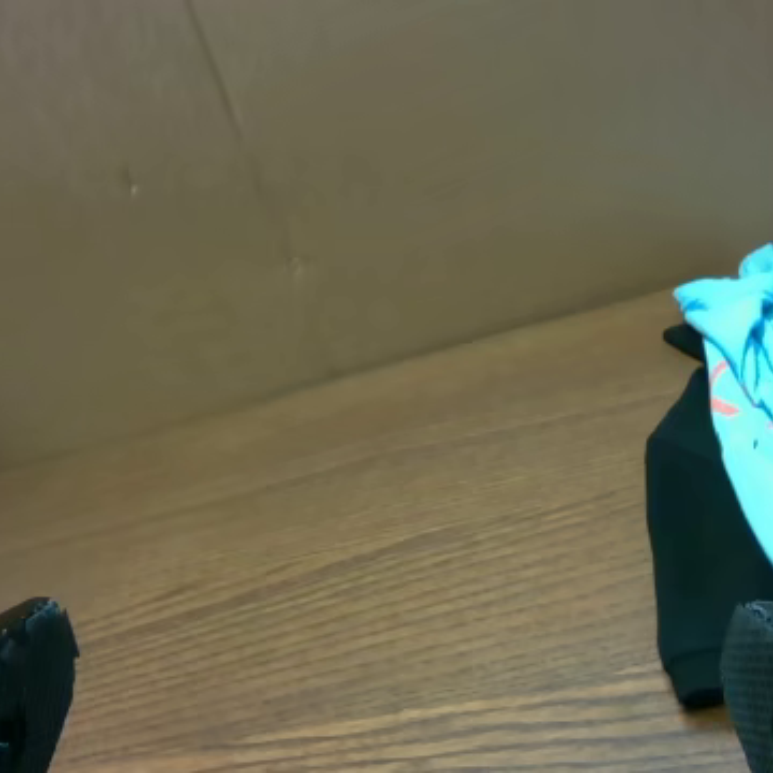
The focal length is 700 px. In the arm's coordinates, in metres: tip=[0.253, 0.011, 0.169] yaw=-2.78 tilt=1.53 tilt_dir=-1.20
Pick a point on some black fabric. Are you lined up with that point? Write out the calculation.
Black fabric: pixel (711, 567)
Spot straight below the gripper: below the picture
Error right in the picture ≈ 0.092 m
Error up in the picture ≈ 0.174 m
Picture right, in the arm's axes = (cos(yaw), sin(yaw)) = (cos(-2.78), sin(-2.78)) = (-0.935, -0.354)
Picture up, in the arm's axes = (-sin(yaw), cos(yaw)) = (0.354, -0.935)
Move = error right · picture right + error up · picture up = 0.092 · (-0.935, -0.354) + 0.174 · (0.354, -0.935) = (-0.024, -0.195) m
Target = tip + move = (0.253, 0.011) + (-0.024, -0.195) = (0.229, -0.184) m
Length of the move = √((-0.024)² + (-0.195)²) = 0.196 m
Lined up (within 0.02 m)? 0.196 ≥ 0.02, so no
